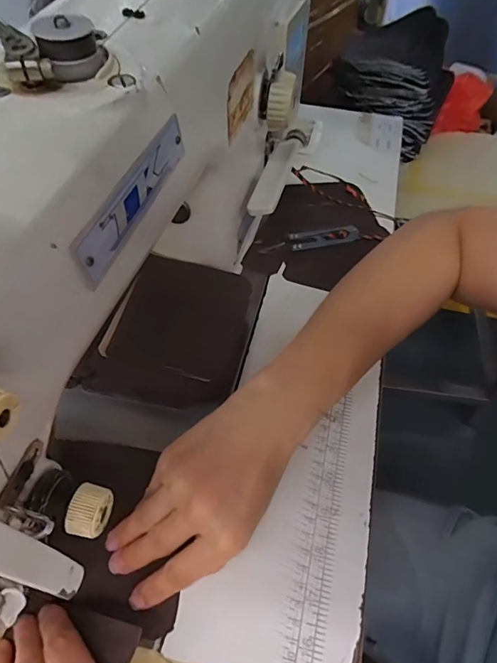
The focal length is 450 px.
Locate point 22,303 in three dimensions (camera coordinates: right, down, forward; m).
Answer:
(-0.074, -0.009, 0.150)

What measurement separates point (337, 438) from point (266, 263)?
0.184 m

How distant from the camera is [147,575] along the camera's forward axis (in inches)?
10.53

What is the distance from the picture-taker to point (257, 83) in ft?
1.155

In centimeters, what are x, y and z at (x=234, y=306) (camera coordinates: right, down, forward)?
(-1.1, -2.0, 36.2)

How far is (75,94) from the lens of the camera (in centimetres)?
18.9

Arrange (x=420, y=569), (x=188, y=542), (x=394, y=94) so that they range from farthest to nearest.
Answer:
(x=394, y=94), (x=420, y=569), (x=188, y=542)

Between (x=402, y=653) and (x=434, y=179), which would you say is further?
(x=434, y=179)

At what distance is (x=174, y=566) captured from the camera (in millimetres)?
249

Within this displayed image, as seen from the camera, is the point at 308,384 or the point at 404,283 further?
the point at 404,283

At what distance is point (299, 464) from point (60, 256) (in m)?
0.225

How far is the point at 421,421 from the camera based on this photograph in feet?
3.694

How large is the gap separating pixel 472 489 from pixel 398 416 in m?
0.258

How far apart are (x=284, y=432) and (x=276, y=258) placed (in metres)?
0.218

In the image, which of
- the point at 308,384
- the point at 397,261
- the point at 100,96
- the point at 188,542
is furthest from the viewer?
the point at 397,261

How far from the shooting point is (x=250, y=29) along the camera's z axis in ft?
1.061

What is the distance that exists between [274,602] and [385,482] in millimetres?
968

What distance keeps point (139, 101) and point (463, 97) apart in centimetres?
69.4

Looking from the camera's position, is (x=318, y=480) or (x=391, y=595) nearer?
(x=318, y=480)

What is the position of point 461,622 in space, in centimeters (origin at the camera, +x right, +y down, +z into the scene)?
(18.9, 25.9, 39.6)

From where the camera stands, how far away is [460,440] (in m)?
1.118

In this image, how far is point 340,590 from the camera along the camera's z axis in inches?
10.82

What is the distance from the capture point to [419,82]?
1.942ft
